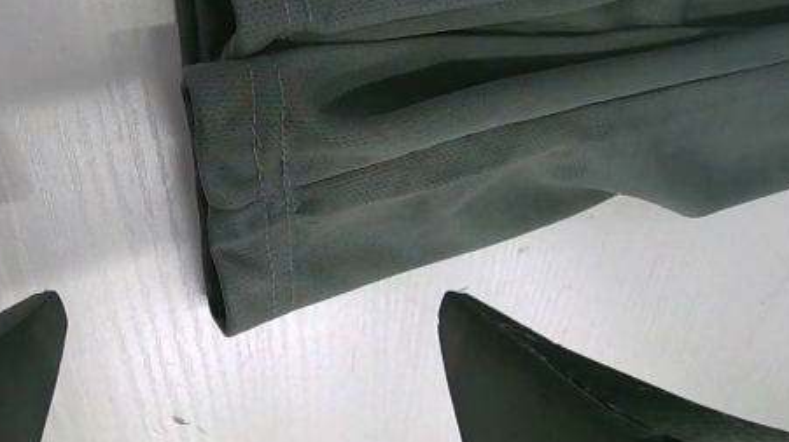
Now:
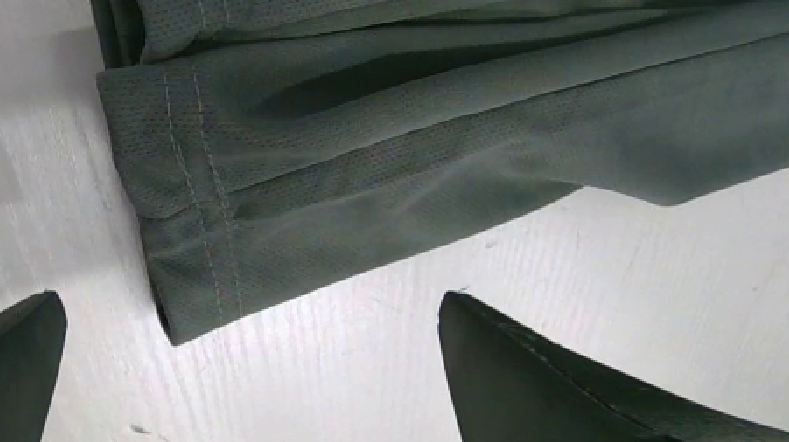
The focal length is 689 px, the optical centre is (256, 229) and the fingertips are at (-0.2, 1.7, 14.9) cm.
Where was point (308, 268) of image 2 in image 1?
[356, 264]
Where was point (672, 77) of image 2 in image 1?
[705, 93]
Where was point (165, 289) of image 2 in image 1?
[226, 279]
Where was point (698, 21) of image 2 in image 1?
[731, 41]
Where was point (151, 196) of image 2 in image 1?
[225, 188]
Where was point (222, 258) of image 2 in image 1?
[280, 252]
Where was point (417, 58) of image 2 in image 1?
[474, 65]
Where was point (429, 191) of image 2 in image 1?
[477, 194]
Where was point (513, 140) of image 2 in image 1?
[559, 147]
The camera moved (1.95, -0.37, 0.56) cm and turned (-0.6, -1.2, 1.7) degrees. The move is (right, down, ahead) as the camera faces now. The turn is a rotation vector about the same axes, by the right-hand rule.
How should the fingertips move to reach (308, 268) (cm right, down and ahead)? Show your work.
Same point in image 1: (356, 264)
Lens distortion: small
With the camera's turn undone = (356, 264) rotated by (0.6, 1.2, -1.7) degrees = (372, 254)
Disparity in x = 372 - 308 = 64 px
Pixels from centre = 372 - 256 = 116 px
Depth = (focal length × move right - pixels from centre × move ahead) / disparity = (689 × 1.95 - 116 × 0.56) / 64 = (1343.55 - 64.96) / 64 = 1278.59 / 64 = 20.0 cm
Right of the camera = (x - centre x) × depth / focal length = (308 - 256) × 20.0 / 689 = 1.5 cm
Down from the camera = (y - centre y) × depth / focal length = (268 - 229) × 20.0 / 689 = 1.1 cm
Offset = (right, down, depth) - fingertips = (1.5, 1.1, 20.0) - (-0.2, 1.7, 14.9) = (1.7, -0.6, 5.1) cm
Between the fingers? no
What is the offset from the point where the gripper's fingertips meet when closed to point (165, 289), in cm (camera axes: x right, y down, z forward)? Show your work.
Same point in image 1: (226, 279)
Lens distortion: small
With the camera's turn undone = (226, 279) rotated by (0.6, 1.2, -1.7) degrees = (242, 272)
Disparity in x = 242 - 165 = 77 px
Pixels from centre = 242 - 256 = -14 px
Depth = (focal length × move right - pixels from centre × move ahead) / disparity = (689 × 1.95 - (-14) × 0.56) / 77 = (1343.55 - (-7.84)) / 77 = 1351.39 / 77 = 17.6 cm
Right of the camera = (x - centre x) × depth / focal length = (165 - 256) × 17.6 / 689 = -2.3 cm
Down from the camera = (y - centre y) × depth / focal length = (289 - 229) × 17.6 / 689 = 1.5 cm
Offset = (right, down, depth) - fingertips = (-2.3, 1.5, 17.6) - (-0.2, 1.7, 14.9) = (-2.1, -0.2, 2.7) cm
Between the fingers? no
